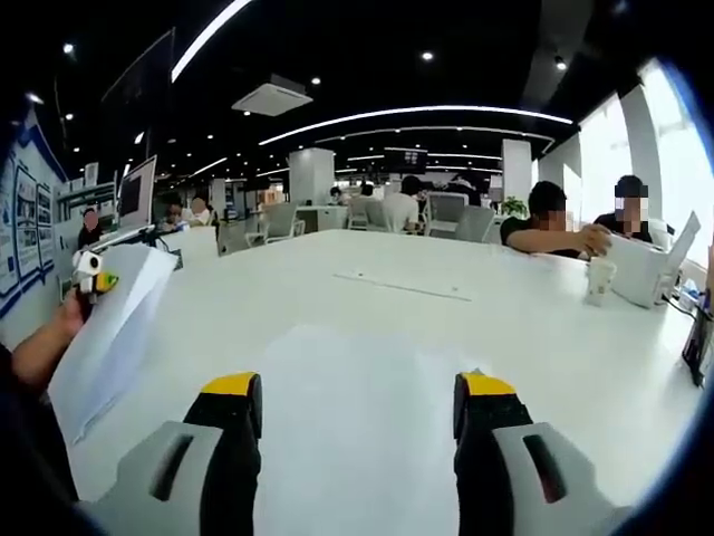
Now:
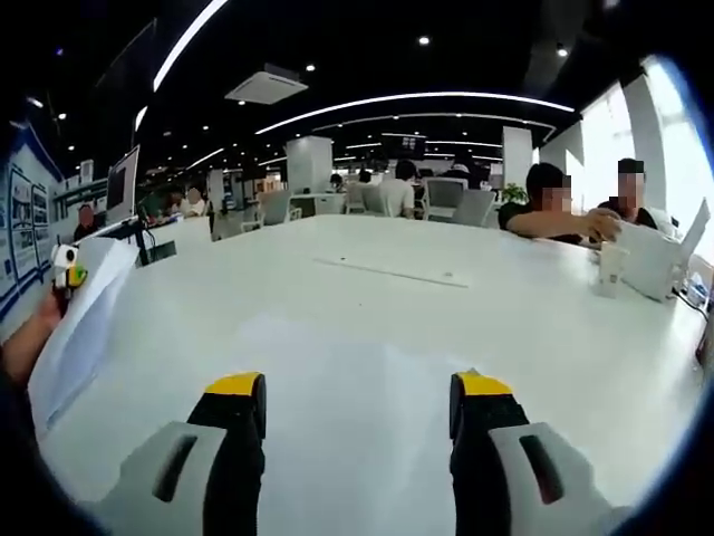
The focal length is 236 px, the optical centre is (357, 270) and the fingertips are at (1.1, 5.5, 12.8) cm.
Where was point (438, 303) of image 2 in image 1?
[447, 313]
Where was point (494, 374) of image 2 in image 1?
[497, 375]
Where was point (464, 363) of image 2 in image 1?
[470, 362]
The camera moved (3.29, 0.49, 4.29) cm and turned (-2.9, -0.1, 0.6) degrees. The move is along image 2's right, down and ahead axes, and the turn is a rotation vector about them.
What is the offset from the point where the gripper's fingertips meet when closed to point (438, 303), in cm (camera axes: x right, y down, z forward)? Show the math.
Match in image 1: (447, 313)
Lens distortion: too large to triangulate
Estimated depth ≈ 28.3 cm
Right of the camera ≈ 10.3 cm
Down from the camera ≈ 4.1 cm
From the fingertips = (right, down, depth) - fingertips = (10.3, 4.1, 28.3) - (1.1, 5.5, 12.8) = (9.2, -1.4, 15.5) cm
If I closed now, would that point be between the fingertips? no
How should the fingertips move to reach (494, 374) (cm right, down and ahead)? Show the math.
Match in image 1: (497, 375)
Lens distortion: too large to triangulate
Estimated depth ≈ 15.8 cm
Right of the camera ≈ 11.4 cm
Down from the camera ≈ 8.6 cm
From the fingertips = (right, down, depth) - fingertips = (11.4, 8.6, 15.8) - (1.1, 5.5, 12.8) = (10.3, 3.1, 3.0) cm
If I closed now, would that point be between the fingertips? no
